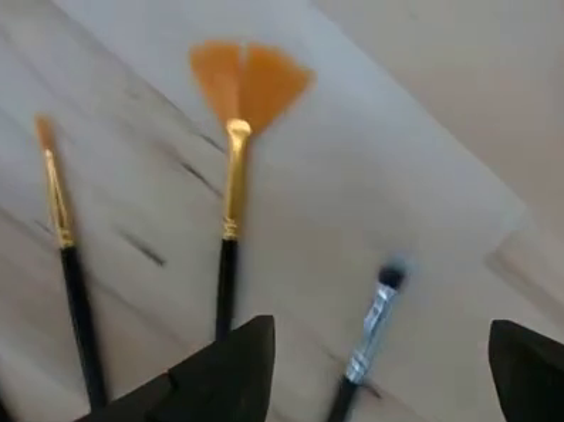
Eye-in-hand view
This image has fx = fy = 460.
Query: Looking at this photo, which direction (right or left) should the gripper shift to avoid the fan brush located at (242, 98)?
Result: Right
Query: To get to the fan brush located at (242, 98), what vertical direction in the photo does the small dark-tipped brush located at (367, 338) need to move in?
Result: Up
Query: Compared to the fan brush located at (242, 98), does the small dark-tipped brush located at (367, 338) lie to the left or the right in this wrist-camera image?
Result: Right
Query: Can you tell me whether moving the gripper 0.06 m forward would leave its fingertips short of the fan brush located at (242, 98)?
Result: No
